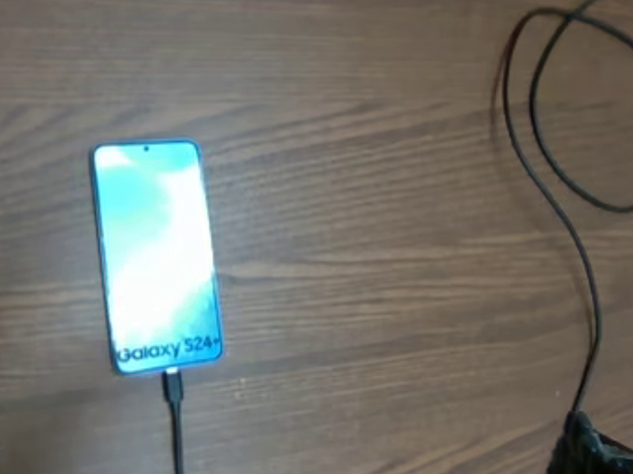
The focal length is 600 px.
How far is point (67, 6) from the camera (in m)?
0.42
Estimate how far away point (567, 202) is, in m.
0.55
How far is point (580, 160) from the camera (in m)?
0.56
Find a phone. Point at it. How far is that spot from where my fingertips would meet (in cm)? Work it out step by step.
Where the fingertips would meet: at (267, 455), depth ≈ 9.5 cm
Phone: at (147, 173), depth ≈ 41.5 cm
Forward = object depth - fingertip depth = 41.5 - 9.5 = 32.0 cm
Right of the fingertips ≈ -8.7 cm
Down from the fingertips ≈ -8.1 cm
Total distance = √(forward² + right² + down²) = √(32.0² + (-8.7)² + (-8.1)²) = 34.1 cm
